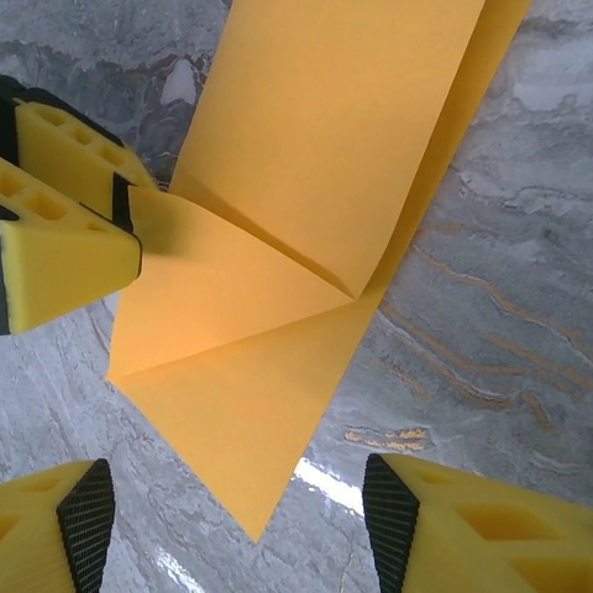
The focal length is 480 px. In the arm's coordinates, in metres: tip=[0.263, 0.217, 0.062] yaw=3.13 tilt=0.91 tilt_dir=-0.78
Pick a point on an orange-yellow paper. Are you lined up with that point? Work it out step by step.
Orange-yellow paper: pixel (336, 108)
Where the gripper would land if it went straight down: (362, 446)
Error right in the image ≈ 0.002 m
Error up in the image ≈ 0.092 m
Image right, in the arm's axes = (cos(yaw), sin(yaw)) = (cos(3.13), sin(3.13)) = (-1.000, 0.012)
Image up, in the arm's axes = (-sin(yaw), cos(yaw)) = (-0.012, -1.000)
Move = error right × image right + error up × image up = 0.002 × (-1.000, 0.012) + 0.092 × (-0.012, -1.000) = (-0.003, -0.092) m
Goal = tip + move = (0.263, 0.217) + (-0.003, -0.092) = (0.260, 0.125) m
Distance to move = √((-0.003)² + (-0.092)²) = 0.092 m
Lined up (within 0.02 m)? 0.092 ≥ 0.02, so no
